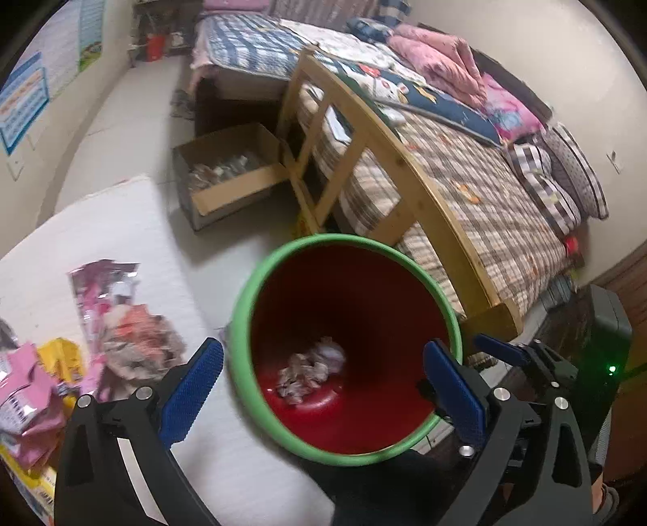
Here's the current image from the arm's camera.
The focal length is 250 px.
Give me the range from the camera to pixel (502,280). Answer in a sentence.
Looking through the camera, pixel (502,280) is about 46.9 cm away.

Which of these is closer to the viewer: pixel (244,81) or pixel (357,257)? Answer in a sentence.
Comparing pixel (244,81) and pixel (357,257), the smaller distance from the camera belongs to pixel (357,257).

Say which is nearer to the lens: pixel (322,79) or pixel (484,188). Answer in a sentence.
Of pixel (322,79) and pixel (484,188), the shallower in depth is pixel (322,79).

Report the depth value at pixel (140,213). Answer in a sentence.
The camera depth at pixel (140,213) is 23.3 cm.

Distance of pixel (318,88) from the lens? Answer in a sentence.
The range from the camera to pixel (318,88) is 57.4 cm.

